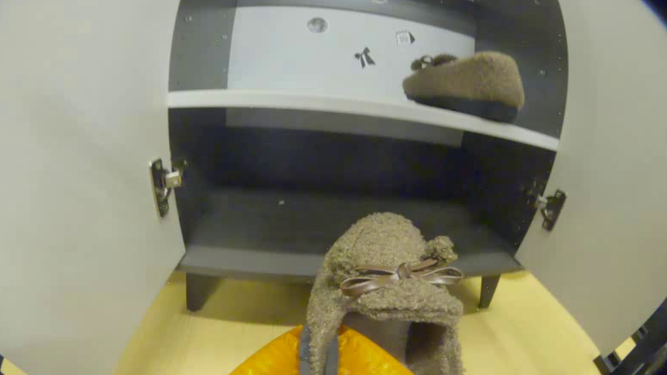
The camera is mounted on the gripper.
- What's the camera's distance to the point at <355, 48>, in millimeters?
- 420mm, roughly.
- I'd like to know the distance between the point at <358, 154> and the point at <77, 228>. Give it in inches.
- Roughly 17.5in.
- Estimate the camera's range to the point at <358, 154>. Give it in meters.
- About 0.496m from the camera.
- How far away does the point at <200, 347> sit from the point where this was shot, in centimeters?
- It's roughly 32.7cm from the lens.
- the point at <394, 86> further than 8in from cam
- Yep
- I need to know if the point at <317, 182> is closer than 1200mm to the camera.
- Yep
